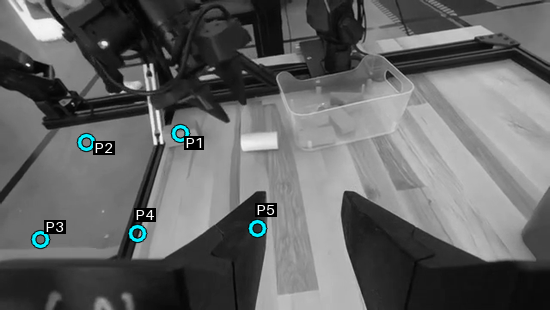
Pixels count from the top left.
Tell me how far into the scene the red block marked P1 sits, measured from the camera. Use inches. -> Close to 19.4 inches.
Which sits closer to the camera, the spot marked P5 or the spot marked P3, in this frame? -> The spot marked P5, by the look of it.
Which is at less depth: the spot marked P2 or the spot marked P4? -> I'd say the spot marked P4.
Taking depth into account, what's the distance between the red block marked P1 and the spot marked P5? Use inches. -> 17.6 inches
